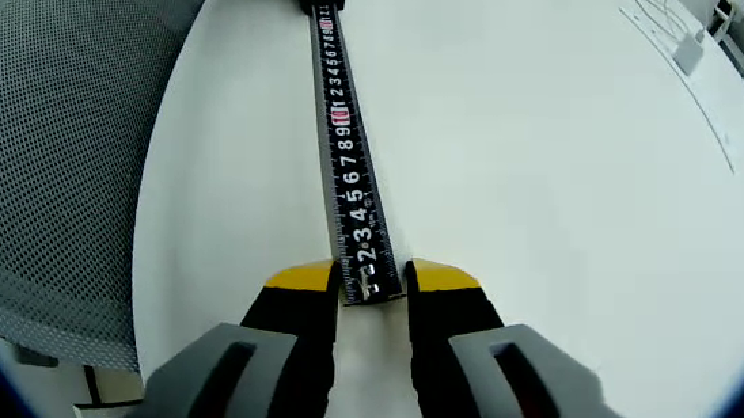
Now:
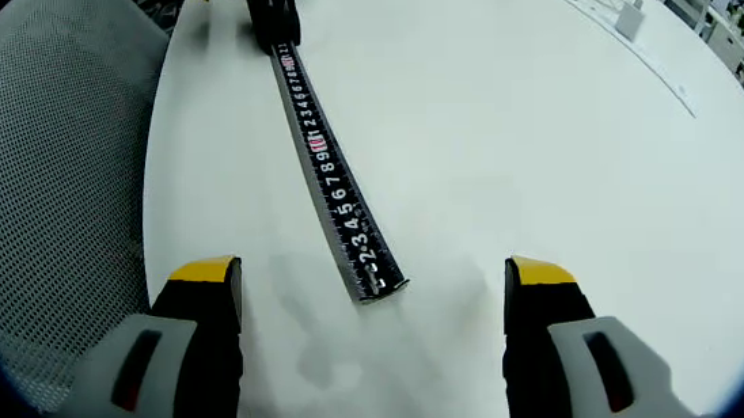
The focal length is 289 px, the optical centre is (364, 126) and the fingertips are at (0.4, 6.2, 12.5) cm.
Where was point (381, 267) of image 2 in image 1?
[378, 270]
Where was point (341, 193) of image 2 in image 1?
[354, 177]
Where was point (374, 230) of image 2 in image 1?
[380, 226]
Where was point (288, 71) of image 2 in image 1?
[325, 34]
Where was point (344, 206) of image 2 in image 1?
[354, 193]
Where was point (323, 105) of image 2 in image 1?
[355, 75]
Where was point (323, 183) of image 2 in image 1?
[337, 162]
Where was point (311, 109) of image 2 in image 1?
[341, 77]
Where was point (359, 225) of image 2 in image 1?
[365, 218]
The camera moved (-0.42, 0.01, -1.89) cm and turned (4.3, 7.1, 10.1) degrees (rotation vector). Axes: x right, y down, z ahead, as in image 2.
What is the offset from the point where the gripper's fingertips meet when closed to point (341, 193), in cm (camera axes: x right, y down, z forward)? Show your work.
In image 1: (354, 177)
Lens distortion: small
With the camera's turn undone = (354, 177) rotated by (-4.3, -7.1, -10.1) degrees = (329, 204)
Shift in x = 329 - 341 = -12 px
Pixels from centre = 329 - 364 = -35 px
Depth = (focal length * move right - pixels from centre * move ahead) / shift = (289 * (-0.42) - (-35) * (-1.89)) / (-12) = (-121.38 - 66.15) / (-12) = -187.53 / (-12) = 15.6 cm
Right of the camera = (x - centre x) * depth / focal length = (341 - 364) * 15.6 / 289 = -1.2 cm
Down from the camera = (y - centre y) * depth / focal length = (193 - 126) * 15.6 / 289 = 3.6 cm
Offset = (right, down, depth) - fingertips = (-1.2, 3.6, 15.6) - (0.4, 6.2, 12.5) = (-1.6, -2.6, 3.1) cm
Between the fingers? no
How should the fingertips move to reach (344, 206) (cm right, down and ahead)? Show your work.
In image 1: (354, 193)
Lens distortion: too large to triangulate
Estimated depth ≈ 15.4 cm
Right of the camera = (x - centre x) * depth / focal length = (344 - 364) * 15.4 / 289 = -1.1 cm
Down from the camera = (y - centre y) * depth / focal length = (206 - 126) * 15.4 / 289 = 4.3 cm
Offset = (right, down, depth) - fingertips = (-1.1, 4.3, 15.4) - (0.4, 6.2, 12.5) = (-1.5, -1.9, 2.9) cm
Between the fingers? no
